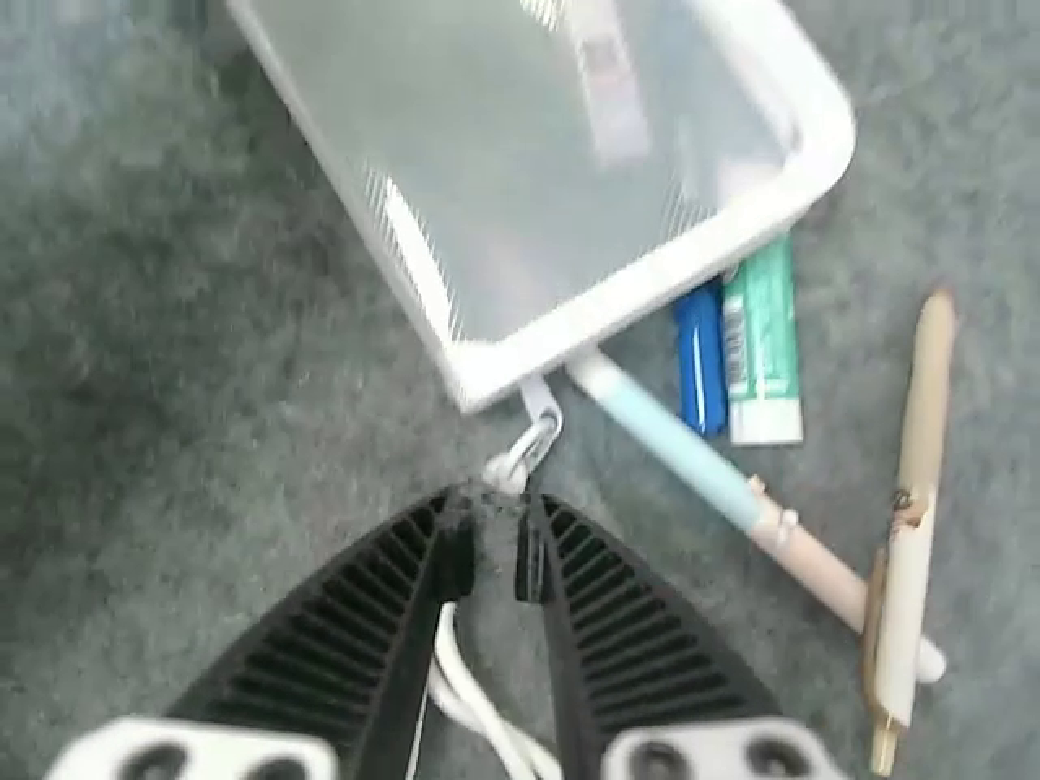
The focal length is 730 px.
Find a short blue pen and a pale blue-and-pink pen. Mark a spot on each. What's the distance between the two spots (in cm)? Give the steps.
Short blue pen: pixel (702, 356), depth ~ 20.8 cm
Pale blue-and-pink pen: pixel (715, 488), depth ~ 20.4 cm
Difference in the image plane ~ 3.7 cm
Depth difference = 20.8 - 20.4 = 0.4 cm
Straight-line distance = sqrt(difference in the image plane**2 + depth difference**2) = sqrt(3.7**2 + 0.4**2) = 3.7 cm
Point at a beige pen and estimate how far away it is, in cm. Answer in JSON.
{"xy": [910, 538], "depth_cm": 20.2}
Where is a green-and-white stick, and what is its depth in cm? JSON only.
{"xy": [761, 340], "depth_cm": 20.3}
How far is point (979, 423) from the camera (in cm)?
22.8
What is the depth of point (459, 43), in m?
0.22
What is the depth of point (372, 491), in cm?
20.2
